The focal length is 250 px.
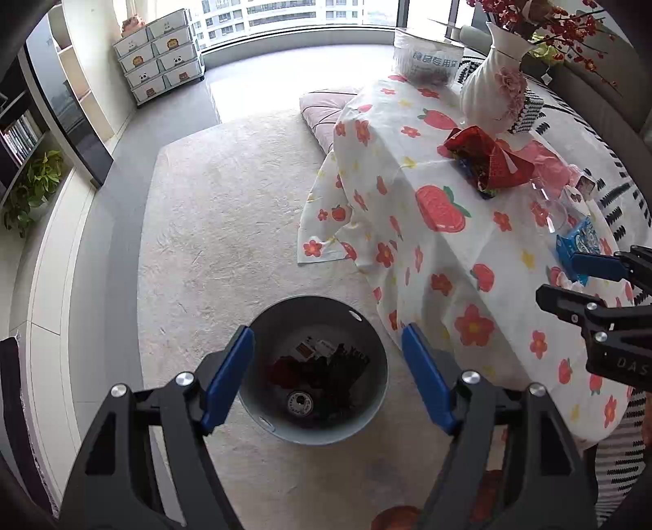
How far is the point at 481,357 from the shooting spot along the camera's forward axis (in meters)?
0.250

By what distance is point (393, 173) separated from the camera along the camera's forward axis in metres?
0.350

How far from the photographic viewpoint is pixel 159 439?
46.6 cm

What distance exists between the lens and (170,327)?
62.4cm

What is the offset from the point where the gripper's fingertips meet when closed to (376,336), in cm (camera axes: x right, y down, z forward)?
(7.1, 6.8, 21.5)

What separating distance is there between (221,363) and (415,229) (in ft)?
1.107

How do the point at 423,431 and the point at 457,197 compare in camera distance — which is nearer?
the point at 457,197

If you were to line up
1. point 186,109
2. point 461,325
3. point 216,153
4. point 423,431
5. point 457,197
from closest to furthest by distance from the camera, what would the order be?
point 461,325, point 457,197, point 423,431, point 216,153, point 186,109

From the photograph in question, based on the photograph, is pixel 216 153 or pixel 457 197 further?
pixel 216 153

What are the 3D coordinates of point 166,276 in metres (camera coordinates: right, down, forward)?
(-0.527, 0.039, 0.698)

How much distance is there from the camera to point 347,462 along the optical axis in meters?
0.471

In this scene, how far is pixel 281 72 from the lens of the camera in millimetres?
1450

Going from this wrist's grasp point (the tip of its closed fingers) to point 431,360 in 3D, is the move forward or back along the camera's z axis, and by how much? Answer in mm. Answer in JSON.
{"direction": "back", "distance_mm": 46}

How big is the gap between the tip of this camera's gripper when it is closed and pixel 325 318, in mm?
301

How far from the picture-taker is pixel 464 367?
0.278 m

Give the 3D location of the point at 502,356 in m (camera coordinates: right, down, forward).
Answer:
(0.202, 0.107, 0.223)

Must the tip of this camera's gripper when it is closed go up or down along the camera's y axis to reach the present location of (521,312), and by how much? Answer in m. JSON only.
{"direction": "down", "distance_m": 0.023}

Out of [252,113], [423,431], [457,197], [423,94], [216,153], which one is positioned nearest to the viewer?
[457,197]

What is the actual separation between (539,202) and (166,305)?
96.2 cm

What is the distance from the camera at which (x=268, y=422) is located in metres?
0.321

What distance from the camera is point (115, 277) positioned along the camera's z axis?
70.7cm

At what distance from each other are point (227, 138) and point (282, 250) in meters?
0.705

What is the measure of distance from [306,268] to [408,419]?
0.495m

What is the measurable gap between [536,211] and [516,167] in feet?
0.263

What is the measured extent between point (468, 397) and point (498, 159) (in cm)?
32.5

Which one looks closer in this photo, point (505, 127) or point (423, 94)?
point (505, 127)

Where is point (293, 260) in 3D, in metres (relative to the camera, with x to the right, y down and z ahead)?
(-0.098, -0.013, 0.716)
